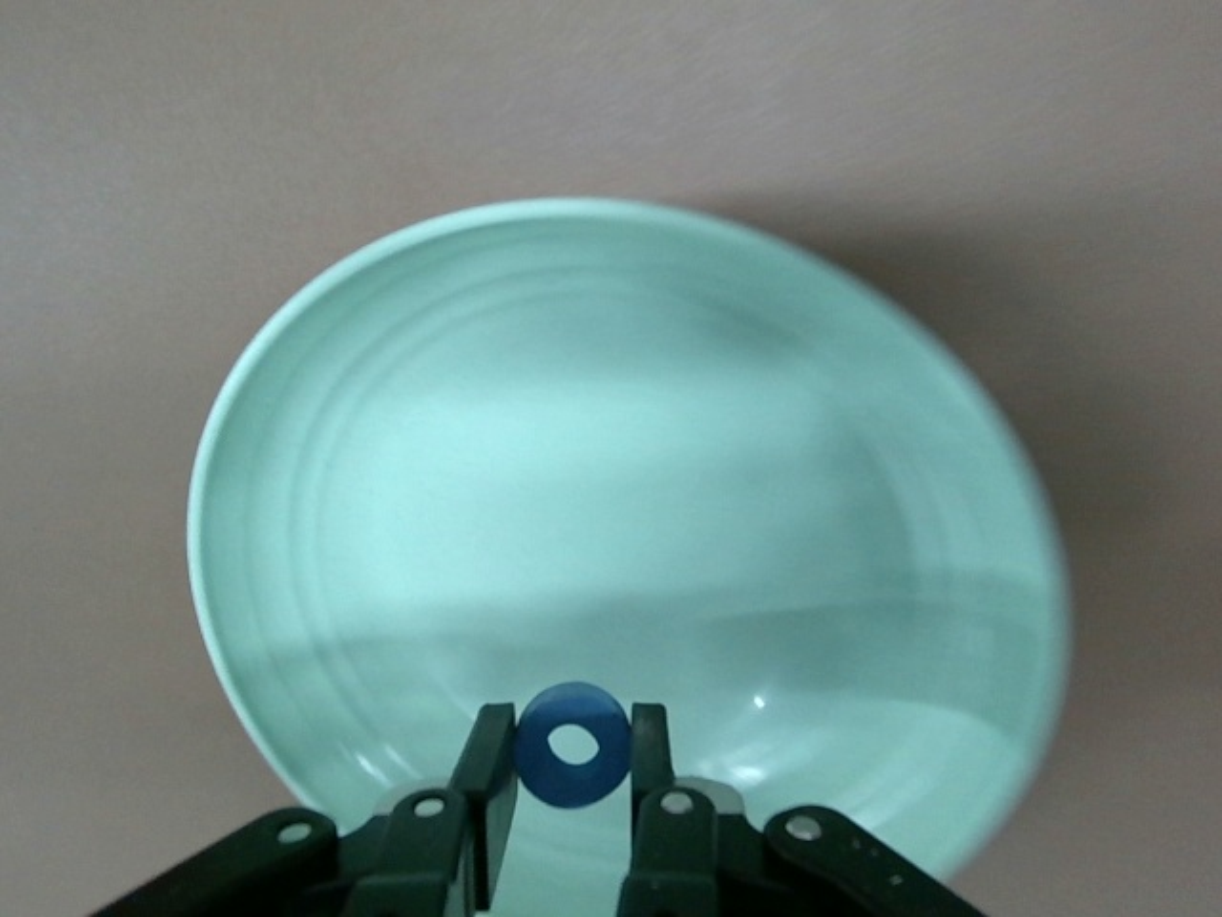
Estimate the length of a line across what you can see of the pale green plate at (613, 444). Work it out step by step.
Physical size ≈ 18.3 cm
Edge pixels: (192, 492), (1058, 559)
Apparent size = sqrt((1058 - 192)^2 + (559 - 492)^2) = 869 px
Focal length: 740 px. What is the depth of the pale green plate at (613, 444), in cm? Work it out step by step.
Depth = focal length * physical size / apparent size = 740 * 18.3 / 869 = 15.6 cm
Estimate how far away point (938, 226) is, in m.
0.147
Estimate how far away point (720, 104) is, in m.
0.145
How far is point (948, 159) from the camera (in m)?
0.142
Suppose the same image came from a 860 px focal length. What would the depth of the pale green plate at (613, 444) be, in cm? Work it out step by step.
Depth = focal length * physical size / apparent size = 860 * 18.3 / 869 = 18.1 cm
